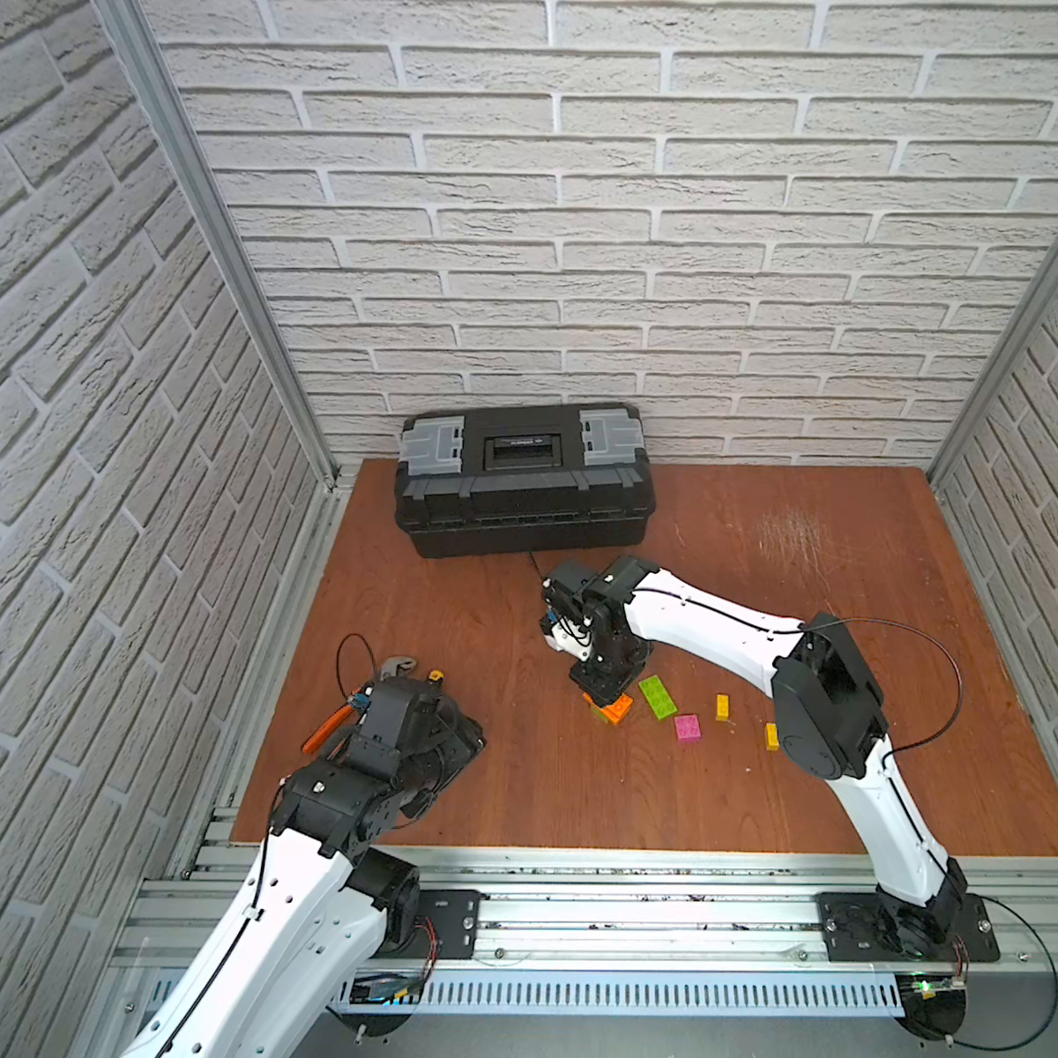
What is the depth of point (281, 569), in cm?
111.6
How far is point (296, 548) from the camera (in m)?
1.166
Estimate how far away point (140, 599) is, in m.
0.760
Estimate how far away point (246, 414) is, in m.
0.989
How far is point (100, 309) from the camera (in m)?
0.689
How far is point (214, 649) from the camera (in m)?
0.917
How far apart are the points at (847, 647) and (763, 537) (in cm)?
57.3
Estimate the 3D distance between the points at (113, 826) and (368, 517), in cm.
58.3
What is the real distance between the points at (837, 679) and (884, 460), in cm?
79.6
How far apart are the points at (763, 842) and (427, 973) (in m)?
0.429
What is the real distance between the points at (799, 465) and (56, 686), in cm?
116.3
